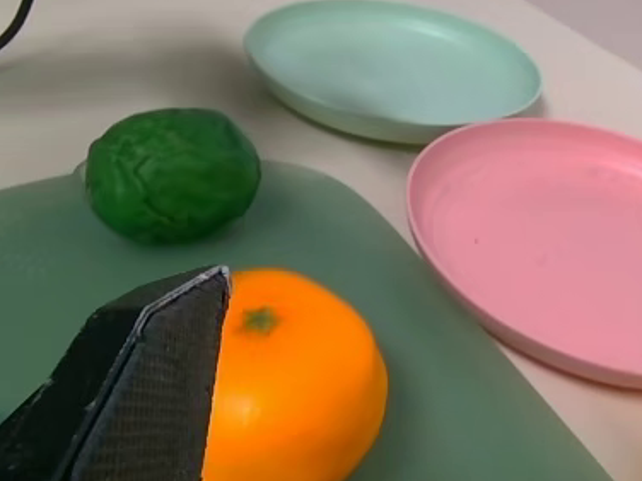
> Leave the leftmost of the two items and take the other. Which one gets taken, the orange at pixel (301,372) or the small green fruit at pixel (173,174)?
The orange
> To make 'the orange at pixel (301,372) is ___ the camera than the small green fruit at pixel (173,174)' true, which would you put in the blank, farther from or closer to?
Closer to
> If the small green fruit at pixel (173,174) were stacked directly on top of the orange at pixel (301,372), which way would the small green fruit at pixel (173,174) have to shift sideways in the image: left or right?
Right
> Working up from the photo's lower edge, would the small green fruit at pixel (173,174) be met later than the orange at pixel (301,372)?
Yes
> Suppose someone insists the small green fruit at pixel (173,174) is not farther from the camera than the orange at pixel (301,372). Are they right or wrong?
Wrong
